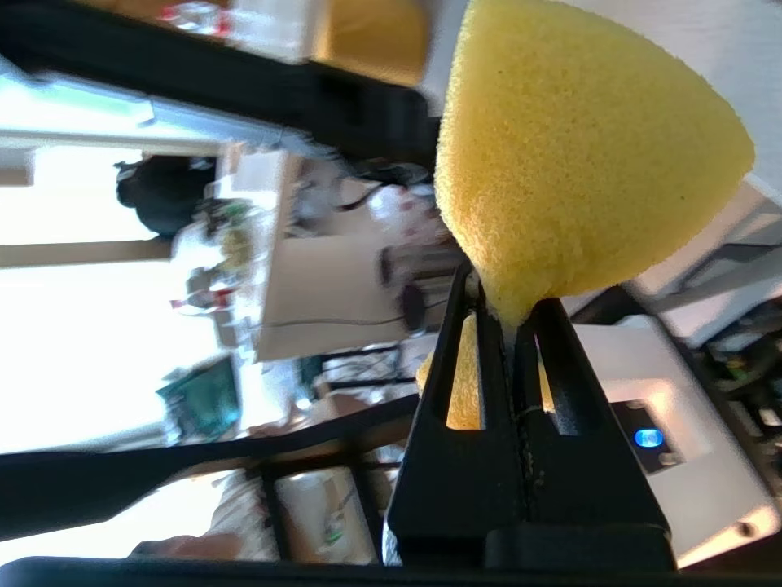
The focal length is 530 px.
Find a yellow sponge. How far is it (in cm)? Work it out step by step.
Pixel: (595, 149)
Edges: (439, 203), (683, 64)
Size in pixels = sqrt((683 - 439)^2 + (203 - 64)^2) = 281 px
Physical size: about 5.0 cm
Depth = focal length * physical size / size in pixels = 530 * 5.0 / 281 = 9.4 cm
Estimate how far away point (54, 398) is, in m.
3.21
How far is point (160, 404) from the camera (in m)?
3.59
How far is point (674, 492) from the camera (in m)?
0.33
